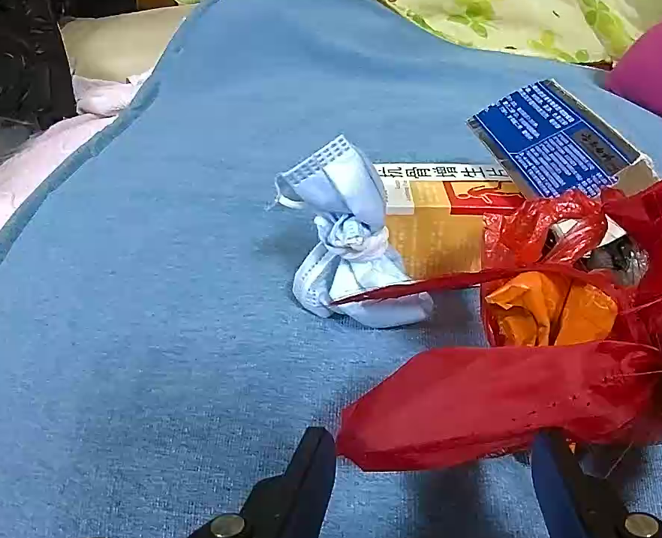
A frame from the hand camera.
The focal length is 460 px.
Based on this photo, what's the distance between the spot at (460, 371) and the spot at (175, 246) in inches? Digits only.
7.5
Which has the larger distance to the camera, the spot at (142, 434) or the spot at (175, 246)?
spot at (175, 246)
Work out how far the spot at (330, 94) is from the camera's viewpoint. In inches, please. Digits only.
16.7
The spot at (428, 398) is how far from the camera in inches? Digits only.
4.4
What's the camera depth reading for the spot at (460, 371) in inches? Digits only.
4.4
